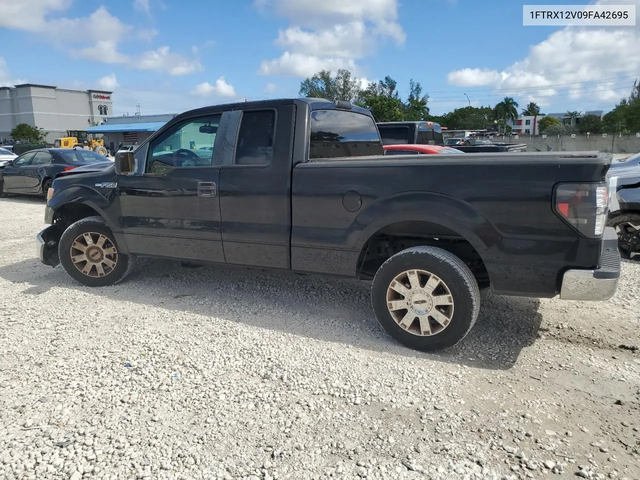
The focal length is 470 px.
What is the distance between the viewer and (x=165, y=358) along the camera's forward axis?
364cm

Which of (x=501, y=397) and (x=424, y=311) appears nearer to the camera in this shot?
(x=501, y=397)

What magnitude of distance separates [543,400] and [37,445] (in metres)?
3.04

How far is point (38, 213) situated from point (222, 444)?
35.5 feet

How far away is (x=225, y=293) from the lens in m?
5.15

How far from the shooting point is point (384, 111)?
41438mm

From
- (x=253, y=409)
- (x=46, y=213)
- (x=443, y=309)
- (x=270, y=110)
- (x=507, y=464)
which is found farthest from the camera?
(x=46, y=213)

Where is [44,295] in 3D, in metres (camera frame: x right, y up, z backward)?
(-3.00, -0.60, -5.14)

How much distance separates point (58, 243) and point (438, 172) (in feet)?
15.5

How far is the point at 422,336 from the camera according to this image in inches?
144

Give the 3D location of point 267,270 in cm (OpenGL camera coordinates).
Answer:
(-49, -29, -445)

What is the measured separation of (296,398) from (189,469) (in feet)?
2.76

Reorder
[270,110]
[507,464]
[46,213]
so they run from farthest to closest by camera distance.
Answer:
[46,213]
[270,110]
[507,464]

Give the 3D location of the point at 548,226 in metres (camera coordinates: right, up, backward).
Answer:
(1.55, 0.09, -3.20)

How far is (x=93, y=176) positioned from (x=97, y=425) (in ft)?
10.5

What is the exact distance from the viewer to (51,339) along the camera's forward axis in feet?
13.1

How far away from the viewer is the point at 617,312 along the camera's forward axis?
14.9 feet

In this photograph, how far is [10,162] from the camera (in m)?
14.0

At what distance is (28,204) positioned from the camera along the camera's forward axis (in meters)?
13.1

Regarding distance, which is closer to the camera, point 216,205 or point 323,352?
point 323,352

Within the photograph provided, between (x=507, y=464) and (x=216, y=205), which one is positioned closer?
(x=507, y=464)

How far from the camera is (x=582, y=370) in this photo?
11.3ft

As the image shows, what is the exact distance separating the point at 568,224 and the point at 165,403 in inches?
114
